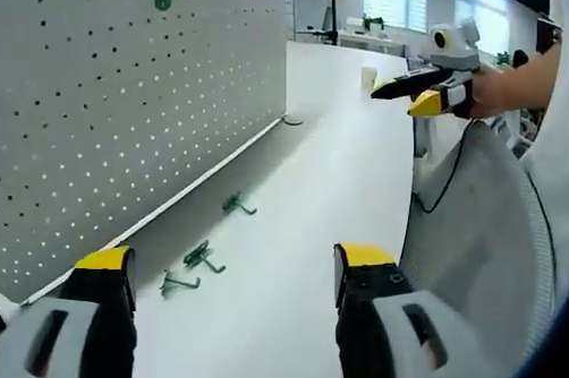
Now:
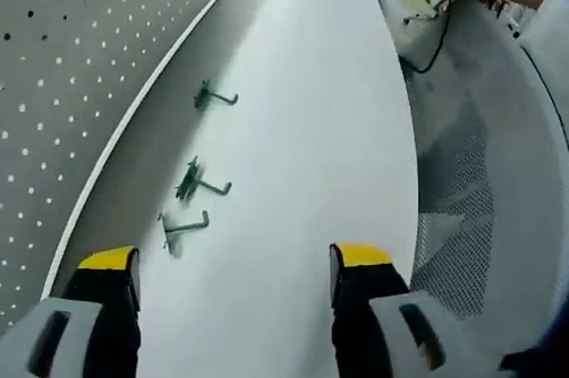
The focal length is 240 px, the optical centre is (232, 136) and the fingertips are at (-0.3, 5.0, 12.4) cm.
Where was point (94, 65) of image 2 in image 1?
[147, 164]
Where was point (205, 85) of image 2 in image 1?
[237, 195]
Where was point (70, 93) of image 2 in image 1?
[123, 178]
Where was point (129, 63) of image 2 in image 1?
[174, 171]
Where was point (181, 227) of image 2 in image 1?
[178, 281]
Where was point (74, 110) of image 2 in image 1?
[122, 190]
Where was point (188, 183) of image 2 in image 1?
[195, 257]
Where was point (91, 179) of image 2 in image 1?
[117, 239]
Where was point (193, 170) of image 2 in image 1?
[202, 249]
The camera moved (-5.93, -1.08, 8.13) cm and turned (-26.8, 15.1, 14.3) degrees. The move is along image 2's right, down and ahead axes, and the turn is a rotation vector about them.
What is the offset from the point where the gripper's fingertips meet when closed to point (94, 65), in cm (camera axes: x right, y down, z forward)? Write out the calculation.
Same point in image 1: (147, 164)
Lens distortion: too large to triangulate
Estimated depth ≈ 20.0 cm
Right of the camera ≈ -13.5 cm
Down from the camera ≈ -7.0 cm
From the fingertips = (right, down, depth) - fingertips = (-13.5, -7.0, 20.0) - (-0.3, 5.0, 12.4) = (-13.2, -12.0, 7.6) cm
Would closing now pinch that exact spot? no
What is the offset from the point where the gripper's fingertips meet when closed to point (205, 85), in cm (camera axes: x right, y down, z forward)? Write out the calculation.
Same point in image 1: (237, 195)
Lens distortion: small
Corrected for the turn = (237, 195) rotated by (26.8, -15.1, -14.3) degrees = (173, 86)
Shift in x = 173 - 205 = -32 px
Pixels from centre = 173 - 232 = -59 px
Depth = (focal length × move right - pixels from centre × move ahead) / shift = (240 × (-5.93) - (-59) × 8.13) / (-32) = (-1423.2 - (-479.67)) / (-32) = -943.53 / (-32) = 29.5 cm
Right of the camera ≈ -3.3 cm
Down from the camera ≈ -6.4 cm
From the fingertips = (right, down, depth) - fingertips = (-3.3, -6.4, 29.5) - (-0.3, 5.0, 12.4) = (-3.0, -11.4, 17.1) cm
Would closing now pinch that exact spot? no
